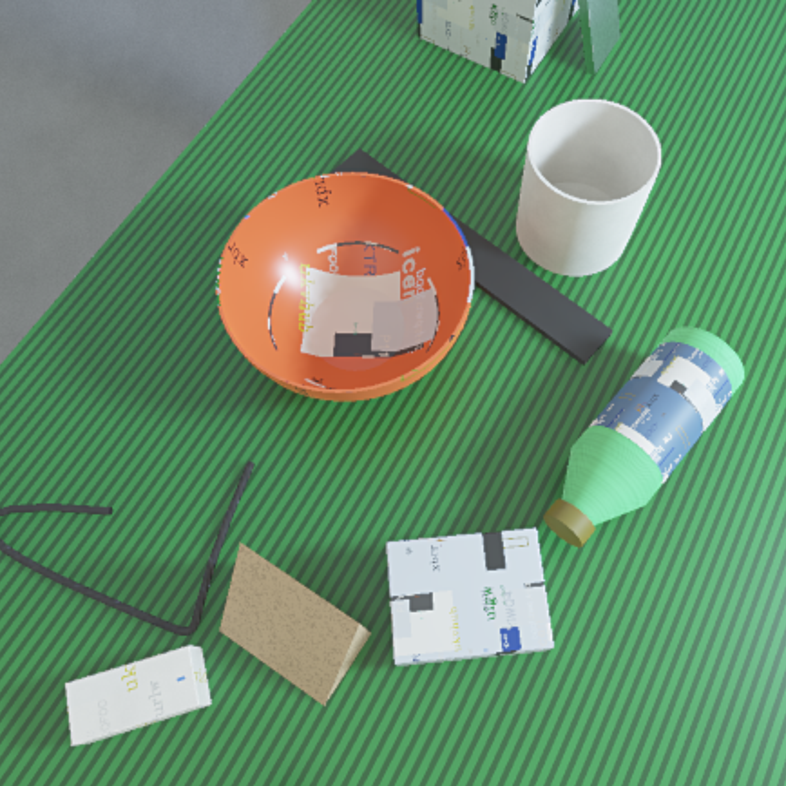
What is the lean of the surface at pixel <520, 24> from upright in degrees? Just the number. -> 0
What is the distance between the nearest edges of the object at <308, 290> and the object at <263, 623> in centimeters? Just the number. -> 9.8
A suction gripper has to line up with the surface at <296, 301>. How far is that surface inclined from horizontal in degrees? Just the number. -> 39
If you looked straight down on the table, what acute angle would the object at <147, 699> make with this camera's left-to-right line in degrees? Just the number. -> 16
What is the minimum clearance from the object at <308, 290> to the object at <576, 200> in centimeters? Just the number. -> 6.1
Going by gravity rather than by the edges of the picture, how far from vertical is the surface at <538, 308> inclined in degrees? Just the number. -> 90
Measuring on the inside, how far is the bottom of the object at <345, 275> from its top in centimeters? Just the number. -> 6.8
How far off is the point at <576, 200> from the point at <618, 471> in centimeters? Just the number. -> 18.0
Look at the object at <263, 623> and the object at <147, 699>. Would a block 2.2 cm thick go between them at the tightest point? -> Nope
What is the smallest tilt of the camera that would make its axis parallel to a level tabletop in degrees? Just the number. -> 66
